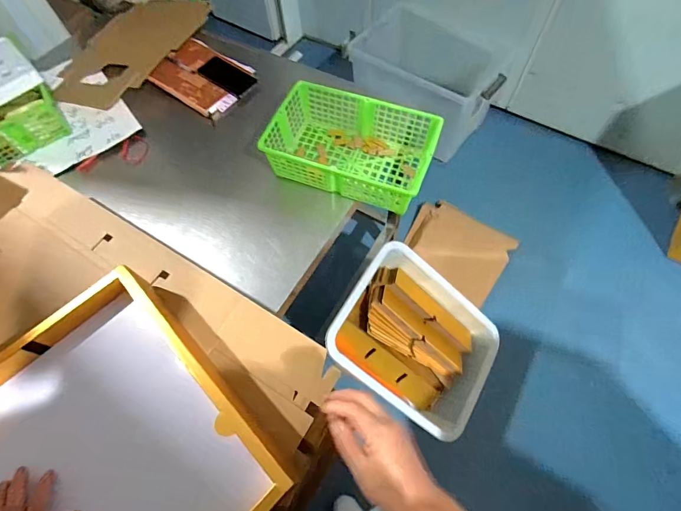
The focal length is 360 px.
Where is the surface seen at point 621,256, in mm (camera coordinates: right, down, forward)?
(1094, 3, 1423)

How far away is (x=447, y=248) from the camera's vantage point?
1424 millimetres

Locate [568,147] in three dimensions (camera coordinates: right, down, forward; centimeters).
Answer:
(99.9, -47.4, 159.9)

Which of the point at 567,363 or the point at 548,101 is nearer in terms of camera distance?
the point at 567,363

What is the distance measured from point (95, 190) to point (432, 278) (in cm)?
91.7

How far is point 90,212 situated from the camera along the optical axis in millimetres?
667

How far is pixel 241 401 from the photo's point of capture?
533 mm

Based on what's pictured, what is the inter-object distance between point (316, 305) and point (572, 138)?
1339 mm

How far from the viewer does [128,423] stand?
0.514 meters

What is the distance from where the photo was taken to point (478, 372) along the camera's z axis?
3.704 ft

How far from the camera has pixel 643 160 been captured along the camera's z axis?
1597 mm

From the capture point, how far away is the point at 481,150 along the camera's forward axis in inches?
67.72

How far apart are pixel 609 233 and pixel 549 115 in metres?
0.557

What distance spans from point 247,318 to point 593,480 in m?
1.225

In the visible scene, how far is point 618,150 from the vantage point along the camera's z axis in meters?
1.681

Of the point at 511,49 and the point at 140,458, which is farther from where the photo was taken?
the point at 511,49

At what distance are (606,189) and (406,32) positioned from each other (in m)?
1.117

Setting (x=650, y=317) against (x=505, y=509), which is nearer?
(x=505, y=509)

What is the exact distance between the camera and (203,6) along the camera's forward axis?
3.680 feet

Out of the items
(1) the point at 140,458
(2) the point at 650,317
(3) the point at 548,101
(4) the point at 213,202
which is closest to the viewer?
(1) the point at 140,458

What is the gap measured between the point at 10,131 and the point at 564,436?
5.813ft

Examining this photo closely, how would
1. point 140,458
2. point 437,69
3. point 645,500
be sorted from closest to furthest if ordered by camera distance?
point 140,458
point 645,500
point 437,69

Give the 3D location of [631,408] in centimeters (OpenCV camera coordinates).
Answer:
(93.4, 48.9, 117.1)
